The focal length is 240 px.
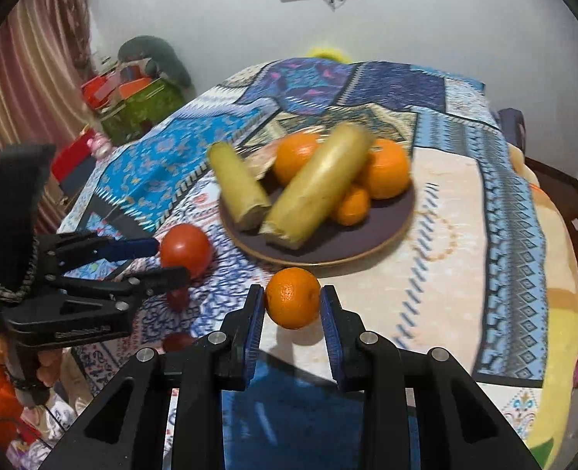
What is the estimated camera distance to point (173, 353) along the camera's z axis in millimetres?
70

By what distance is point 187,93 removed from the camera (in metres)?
1.346

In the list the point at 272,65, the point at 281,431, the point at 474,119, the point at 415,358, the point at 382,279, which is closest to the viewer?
the point at 415,358

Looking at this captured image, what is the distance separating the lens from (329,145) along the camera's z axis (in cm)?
16.8

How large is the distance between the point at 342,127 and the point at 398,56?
120.8cm

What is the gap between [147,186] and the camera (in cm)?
28.8

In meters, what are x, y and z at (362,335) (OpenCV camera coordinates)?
(0.025, 0.035, 0.075)

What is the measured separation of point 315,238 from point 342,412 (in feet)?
0.445

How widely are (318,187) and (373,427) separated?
0.146m

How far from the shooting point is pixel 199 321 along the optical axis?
174 mm

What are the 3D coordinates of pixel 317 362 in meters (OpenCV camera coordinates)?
(0.019, 0.084, 0.142)

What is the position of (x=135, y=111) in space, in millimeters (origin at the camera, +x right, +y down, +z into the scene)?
(-904, -727, 1057)

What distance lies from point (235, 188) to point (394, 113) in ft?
0.984

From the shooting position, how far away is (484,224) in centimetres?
17.8

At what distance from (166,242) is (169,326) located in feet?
0.236

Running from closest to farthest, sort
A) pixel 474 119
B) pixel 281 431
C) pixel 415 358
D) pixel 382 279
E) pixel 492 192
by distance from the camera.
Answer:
pixel 415 358 < pixel 281 431 < pixel 382 279 < pixel 492 192 < pixel 474 119

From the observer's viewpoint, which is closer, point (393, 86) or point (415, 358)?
point (415, 358)

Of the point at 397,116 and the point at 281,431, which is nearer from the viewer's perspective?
the point at 281,431

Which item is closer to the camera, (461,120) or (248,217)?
(248,217)

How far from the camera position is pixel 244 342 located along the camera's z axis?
0.076m

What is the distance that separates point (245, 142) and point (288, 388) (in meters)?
0.319

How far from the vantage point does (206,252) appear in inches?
7.61

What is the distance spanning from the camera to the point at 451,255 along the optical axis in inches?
6.73
